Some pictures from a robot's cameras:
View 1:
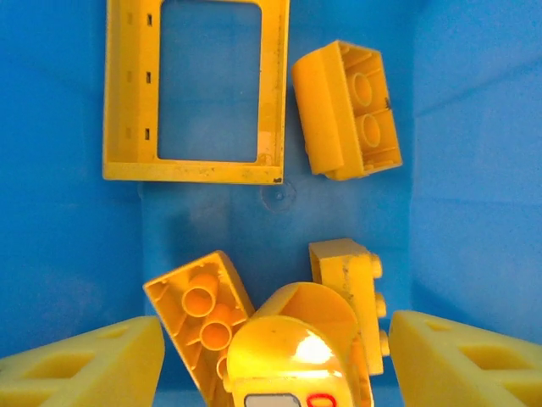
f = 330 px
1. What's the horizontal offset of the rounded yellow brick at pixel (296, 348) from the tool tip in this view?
Around 0.6 cm right.
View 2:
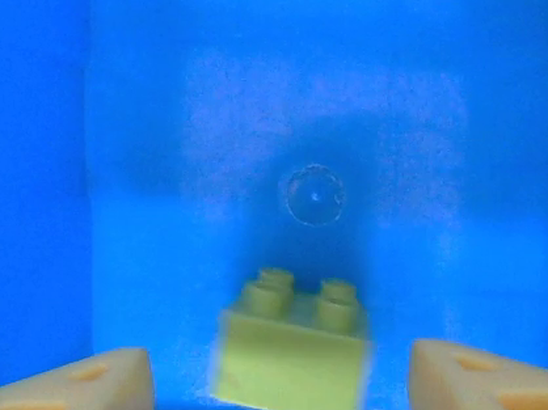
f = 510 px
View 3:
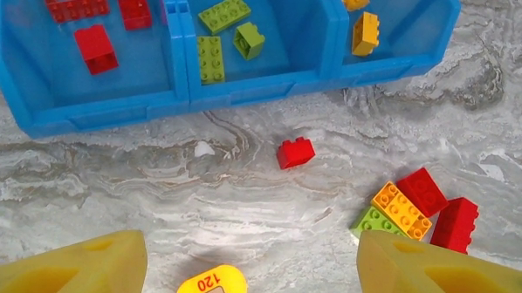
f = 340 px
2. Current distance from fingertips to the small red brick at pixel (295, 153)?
The fingertips are 27.1 cm from the small red brick at pixel (295, 153).
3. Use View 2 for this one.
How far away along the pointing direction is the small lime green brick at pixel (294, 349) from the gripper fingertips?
Roughly 1.2 cm ahead of the tips.
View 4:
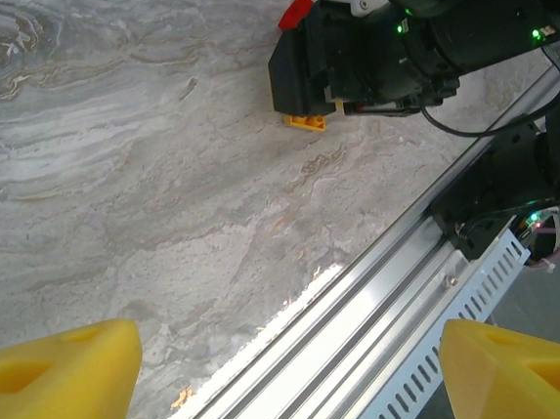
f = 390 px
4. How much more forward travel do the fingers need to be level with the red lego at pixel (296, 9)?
Around 30.4 cm to go.
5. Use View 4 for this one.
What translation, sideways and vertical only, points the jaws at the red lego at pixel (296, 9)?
Shift it 0.6 cm right and 7.6 cm up.
